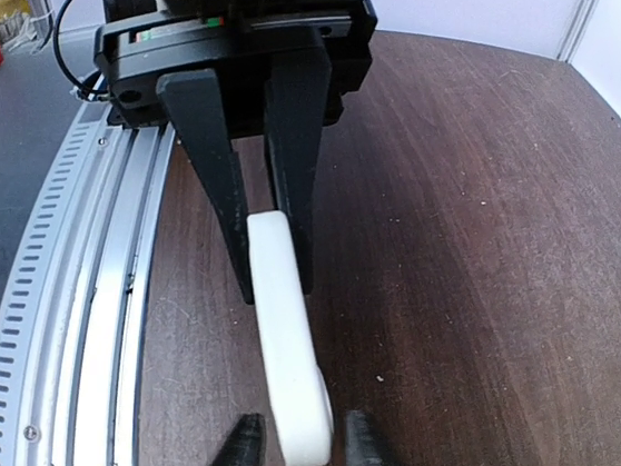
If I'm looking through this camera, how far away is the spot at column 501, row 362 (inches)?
9.4 inches.
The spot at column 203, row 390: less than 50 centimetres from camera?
Yes.
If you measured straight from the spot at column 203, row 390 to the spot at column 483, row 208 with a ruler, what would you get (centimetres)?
27.9 centimetres.
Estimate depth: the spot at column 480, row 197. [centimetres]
33.1 centimetres.
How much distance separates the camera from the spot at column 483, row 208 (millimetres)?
324 millimetres.
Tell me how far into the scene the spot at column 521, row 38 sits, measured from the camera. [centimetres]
60.6 centimetres.
